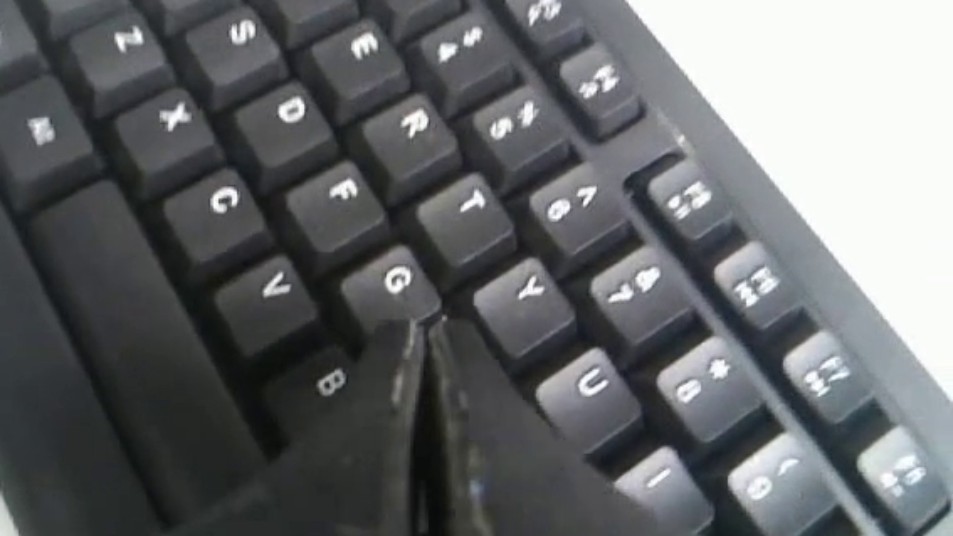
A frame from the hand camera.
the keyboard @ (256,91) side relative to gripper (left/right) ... Left.
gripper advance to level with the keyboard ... 54 millimetres.
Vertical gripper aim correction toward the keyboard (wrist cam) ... Up.
